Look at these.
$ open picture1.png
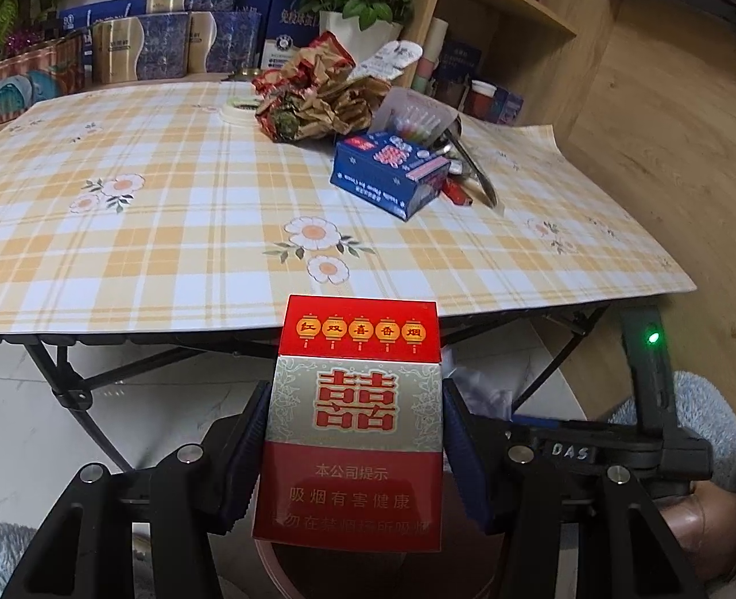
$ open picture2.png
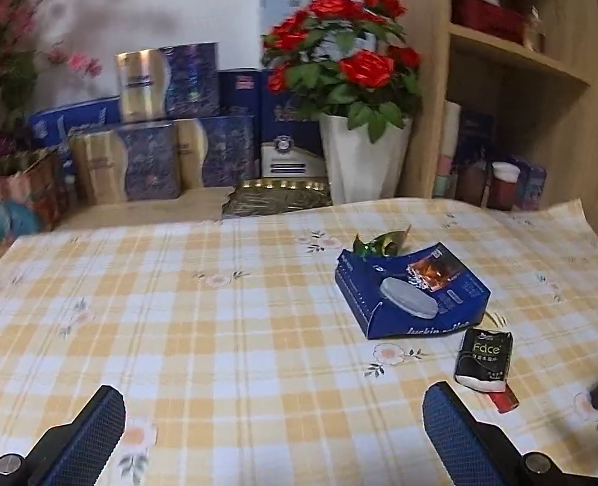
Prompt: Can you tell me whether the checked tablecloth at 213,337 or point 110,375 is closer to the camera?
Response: point 110,375

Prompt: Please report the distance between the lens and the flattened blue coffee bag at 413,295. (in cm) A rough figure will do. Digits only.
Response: 36

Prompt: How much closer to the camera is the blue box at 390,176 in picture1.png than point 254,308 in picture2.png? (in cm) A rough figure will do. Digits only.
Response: 12

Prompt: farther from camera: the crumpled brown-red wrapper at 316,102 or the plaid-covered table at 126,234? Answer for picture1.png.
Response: crumpled brown-red wrapper

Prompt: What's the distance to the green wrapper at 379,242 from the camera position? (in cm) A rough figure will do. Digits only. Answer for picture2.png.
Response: 48

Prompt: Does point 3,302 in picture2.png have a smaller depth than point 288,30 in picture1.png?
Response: Yes

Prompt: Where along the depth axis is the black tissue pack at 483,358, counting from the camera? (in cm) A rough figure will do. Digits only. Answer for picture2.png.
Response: 30

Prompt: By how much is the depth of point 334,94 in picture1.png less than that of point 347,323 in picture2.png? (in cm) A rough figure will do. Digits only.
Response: 9

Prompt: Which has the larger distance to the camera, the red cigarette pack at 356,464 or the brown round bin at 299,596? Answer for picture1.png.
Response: brown round bin

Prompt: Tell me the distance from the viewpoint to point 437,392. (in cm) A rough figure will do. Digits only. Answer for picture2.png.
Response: 10

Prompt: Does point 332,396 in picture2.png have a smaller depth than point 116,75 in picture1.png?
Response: Yes

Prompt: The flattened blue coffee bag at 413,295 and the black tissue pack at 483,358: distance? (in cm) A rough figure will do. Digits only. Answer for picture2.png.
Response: 10

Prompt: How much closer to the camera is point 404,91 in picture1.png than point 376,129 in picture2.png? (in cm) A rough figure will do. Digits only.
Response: 25

